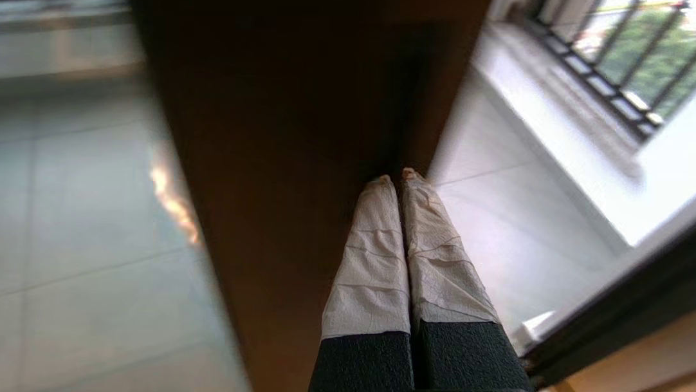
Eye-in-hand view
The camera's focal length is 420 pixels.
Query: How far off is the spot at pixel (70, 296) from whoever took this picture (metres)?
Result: Close to 1.155m.
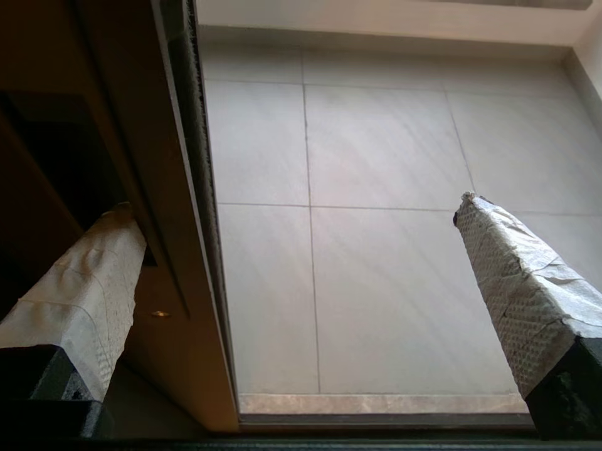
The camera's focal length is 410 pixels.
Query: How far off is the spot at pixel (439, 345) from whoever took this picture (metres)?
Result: Close to 1.220m.
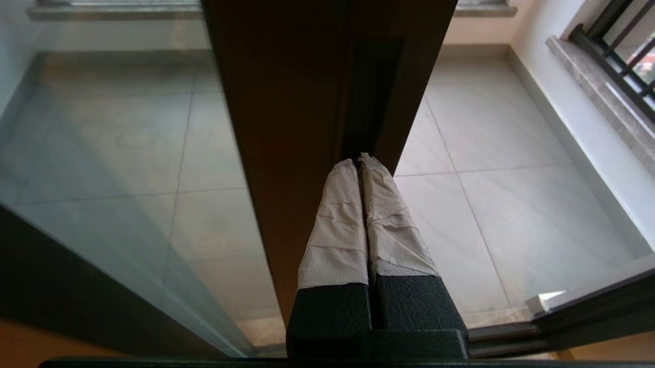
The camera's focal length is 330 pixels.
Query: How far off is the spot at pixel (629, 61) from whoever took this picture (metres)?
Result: Close to 1.389m.
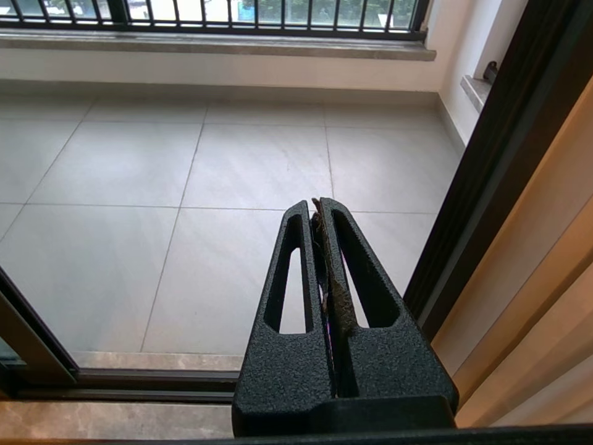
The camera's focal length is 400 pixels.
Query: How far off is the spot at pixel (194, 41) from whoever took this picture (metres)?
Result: Close to 1.889m.
